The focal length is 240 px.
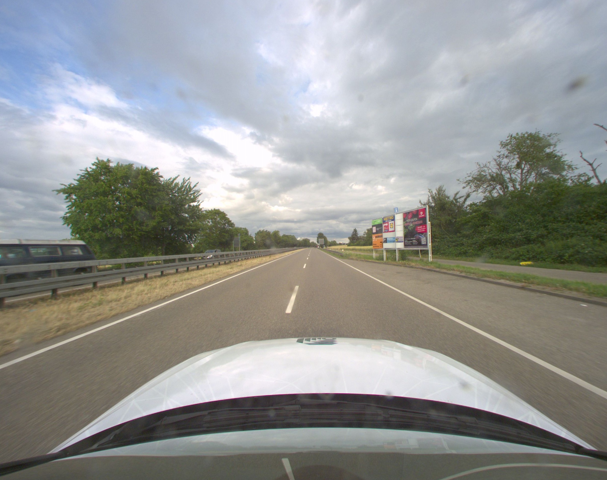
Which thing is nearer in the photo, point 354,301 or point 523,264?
point 354,301

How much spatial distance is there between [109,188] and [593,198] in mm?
39511

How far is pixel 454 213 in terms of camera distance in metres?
26.0

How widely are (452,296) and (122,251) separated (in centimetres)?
3019

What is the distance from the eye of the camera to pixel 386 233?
68.9 ft

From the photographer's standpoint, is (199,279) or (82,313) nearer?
(82,313)

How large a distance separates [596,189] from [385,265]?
12.5 m

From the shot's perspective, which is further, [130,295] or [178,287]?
[178,287]

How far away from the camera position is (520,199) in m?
18.0

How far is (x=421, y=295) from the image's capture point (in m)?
7.25

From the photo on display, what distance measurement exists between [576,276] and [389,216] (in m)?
12.6

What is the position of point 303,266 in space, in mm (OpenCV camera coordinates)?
(40, 2063, 19315)

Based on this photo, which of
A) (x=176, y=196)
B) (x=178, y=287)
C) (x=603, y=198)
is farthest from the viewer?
(x=176, y=196)

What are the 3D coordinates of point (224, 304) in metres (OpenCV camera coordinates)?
(-2.14, 1.74, 6.75)

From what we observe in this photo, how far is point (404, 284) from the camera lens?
928cm

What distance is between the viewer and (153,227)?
28.4m

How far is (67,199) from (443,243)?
37726 millimetres

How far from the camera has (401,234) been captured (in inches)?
745

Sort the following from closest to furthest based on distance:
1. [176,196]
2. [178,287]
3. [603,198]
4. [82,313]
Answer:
[82,313] → [178,287] → [603,198] → [176,196]

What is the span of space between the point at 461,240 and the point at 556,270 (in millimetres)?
12173

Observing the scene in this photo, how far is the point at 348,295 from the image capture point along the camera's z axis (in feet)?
24.6

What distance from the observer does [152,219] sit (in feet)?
99.1

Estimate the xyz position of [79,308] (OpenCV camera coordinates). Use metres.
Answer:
(-5.43, 1.64, 6.14)
